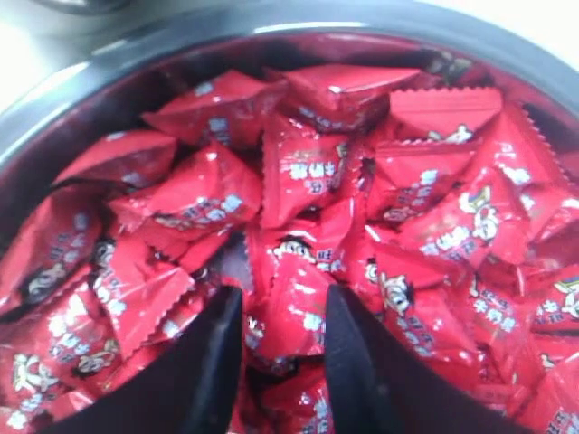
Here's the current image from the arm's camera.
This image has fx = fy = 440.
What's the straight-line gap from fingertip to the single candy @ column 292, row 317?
0.5 centimetres
